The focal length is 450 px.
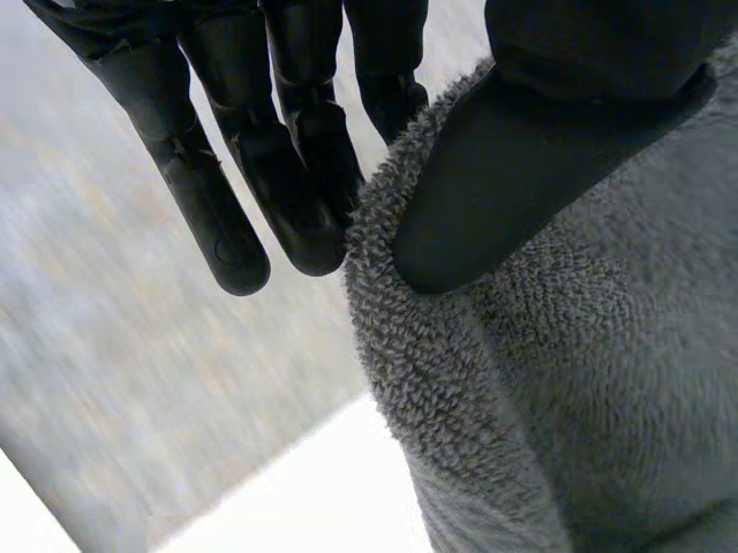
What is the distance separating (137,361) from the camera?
24.11 inches

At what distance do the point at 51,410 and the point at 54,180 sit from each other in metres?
0.306

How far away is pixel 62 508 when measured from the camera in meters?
0.588

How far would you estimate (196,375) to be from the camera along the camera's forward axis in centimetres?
62.7

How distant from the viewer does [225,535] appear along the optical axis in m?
0.549

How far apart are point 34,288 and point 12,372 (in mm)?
112

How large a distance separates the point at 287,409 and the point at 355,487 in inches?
6.03

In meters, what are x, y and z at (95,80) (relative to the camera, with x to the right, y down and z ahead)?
(-0.374, -0.273, 0.610)

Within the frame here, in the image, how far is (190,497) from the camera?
2.036ft

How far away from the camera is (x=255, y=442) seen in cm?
64.0

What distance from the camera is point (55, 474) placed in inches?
23.17

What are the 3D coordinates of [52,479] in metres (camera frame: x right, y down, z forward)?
(-0.416, 0.262, 0.588)

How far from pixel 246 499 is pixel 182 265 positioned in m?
0.331

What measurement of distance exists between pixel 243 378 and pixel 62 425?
0.238m

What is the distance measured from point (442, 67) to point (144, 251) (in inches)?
20.75

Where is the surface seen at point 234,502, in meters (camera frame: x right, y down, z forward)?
(-0.185, 0.304, 0.614)

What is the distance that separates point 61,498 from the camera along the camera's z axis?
0.589 metres

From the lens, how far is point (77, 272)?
0.600 meters
